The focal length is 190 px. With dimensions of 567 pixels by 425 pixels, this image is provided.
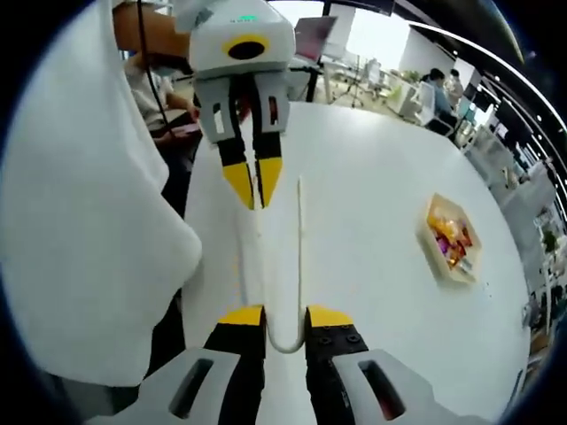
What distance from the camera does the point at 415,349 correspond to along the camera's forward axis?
0.17m

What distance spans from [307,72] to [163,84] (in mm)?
720

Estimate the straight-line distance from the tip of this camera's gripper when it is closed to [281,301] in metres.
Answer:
0.09

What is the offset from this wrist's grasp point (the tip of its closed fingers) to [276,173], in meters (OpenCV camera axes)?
(-0.020, -0.094, 0.030)

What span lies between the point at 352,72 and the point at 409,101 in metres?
1.23

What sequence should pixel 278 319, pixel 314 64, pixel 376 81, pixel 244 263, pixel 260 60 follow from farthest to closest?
pixel 376 81
pixel 314 64
pixel 244 263
pixel 278 319
pixel 260 60

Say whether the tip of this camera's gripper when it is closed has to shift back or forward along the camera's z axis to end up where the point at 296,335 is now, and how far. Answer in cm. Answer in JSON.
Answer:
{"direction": "forward", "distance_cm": 5.5}

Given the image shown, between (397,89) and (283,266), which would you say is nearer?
(283,266)

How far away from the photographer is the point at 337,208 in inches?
11.38

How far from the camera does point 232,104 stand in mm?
133

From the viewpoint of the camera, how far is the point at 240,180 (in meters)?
0.15

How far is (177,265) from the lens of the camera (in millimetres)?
159

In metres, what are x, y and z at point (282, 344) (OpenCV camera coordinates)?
(-0.005, 0.139, 0.175)

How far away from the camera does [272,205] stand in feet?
0.91

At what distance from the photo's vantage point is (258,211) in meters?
0.27

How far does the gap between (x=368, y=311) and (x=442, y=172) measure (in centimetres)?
53.4

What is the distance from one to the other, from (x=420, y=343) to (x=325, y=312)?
8.99 inches

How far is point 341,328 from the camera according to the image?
0.251ft

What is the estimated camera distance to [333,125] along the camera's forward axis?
453 millimetres

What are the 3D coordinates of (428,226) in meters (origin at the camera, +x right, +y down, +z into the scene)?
(0.241, 0.012, 0.254)

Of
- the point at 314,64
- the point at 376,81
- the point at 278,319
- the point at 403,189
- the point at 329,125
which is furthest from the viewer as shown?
the point at 376,81

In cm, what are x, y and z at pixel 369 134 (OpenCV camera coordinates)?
(23.7, -24.4, 46.1)

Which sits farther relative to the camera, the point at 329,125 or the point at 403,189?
the point at 329,125

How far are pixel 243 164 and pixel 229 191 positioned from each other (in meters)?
0.15

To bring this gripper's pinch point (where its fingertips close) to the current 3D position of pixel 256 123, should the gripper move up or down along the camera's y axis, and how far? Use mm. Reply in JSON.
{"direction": "up", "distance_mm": 137}

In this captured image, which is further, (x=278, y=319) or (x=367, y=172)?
(x=367, y=172)

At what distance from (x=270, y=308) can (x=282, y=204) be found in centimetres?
14.9
